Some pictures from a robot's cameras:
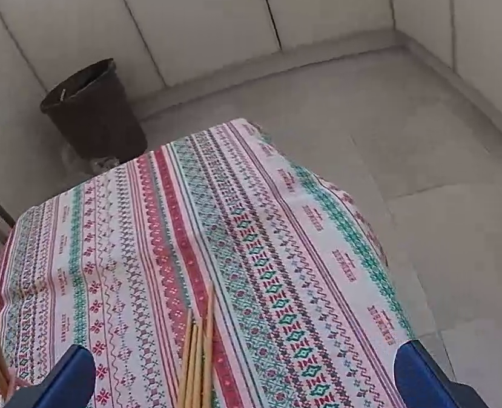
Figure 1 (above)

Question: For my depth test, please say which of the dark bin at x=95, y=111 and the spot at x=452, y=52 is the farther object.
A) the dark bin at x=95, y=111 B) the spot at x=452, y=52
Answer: A

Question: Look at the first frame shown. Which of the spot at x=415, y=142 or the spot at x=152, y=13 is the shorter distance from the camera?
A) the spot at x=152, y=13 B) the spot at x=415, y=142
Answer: B

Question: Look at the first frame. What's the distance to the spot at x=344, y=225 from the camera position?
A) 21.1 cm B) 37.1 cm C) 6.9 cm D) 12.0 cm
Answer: B

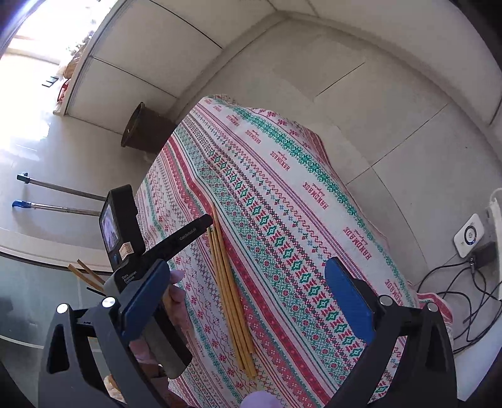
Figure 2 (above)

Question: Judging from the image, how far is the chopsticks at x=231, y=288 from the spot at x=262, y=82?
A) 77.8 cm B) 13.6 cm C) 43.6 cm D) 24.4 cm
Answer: A

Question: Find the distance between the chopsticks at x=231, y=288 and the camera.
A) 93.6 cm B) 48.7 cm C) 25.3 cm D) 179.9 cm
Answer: C

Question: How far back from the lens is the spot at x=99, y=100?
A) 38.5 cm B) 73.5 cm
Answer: B

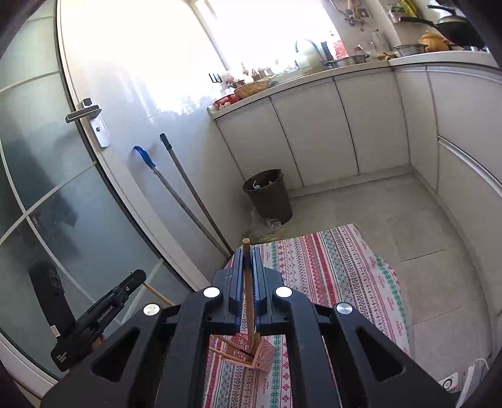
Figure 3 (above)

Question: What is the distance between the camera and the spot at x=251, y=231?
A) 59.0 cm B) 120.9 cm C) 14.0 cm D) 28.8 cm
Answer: B

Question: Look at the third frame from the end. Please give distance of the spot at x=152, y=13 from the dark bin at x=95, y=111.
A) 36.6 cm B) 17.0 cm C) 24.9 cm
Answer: A

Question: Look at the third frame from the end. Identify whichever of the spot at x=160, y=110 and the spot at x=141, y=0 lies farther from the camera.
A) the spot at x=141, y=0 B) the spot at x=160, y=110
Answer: B

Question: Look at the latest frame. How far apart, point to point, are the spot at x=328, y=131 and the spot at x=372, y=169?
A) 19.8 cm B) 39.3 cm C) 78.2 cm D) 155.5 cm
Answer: B

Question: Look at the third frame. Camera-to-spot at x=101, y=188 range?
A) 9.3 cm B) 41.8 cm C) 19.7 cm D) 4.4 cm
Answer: B

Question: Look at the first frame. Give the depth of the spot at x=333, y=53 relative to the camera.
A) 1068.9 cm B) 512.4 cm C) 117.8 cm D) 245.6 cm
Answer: C

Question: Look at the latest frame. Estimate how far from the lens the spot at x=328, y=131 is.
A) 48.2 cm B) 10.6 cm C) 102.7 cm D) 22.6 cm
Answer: C

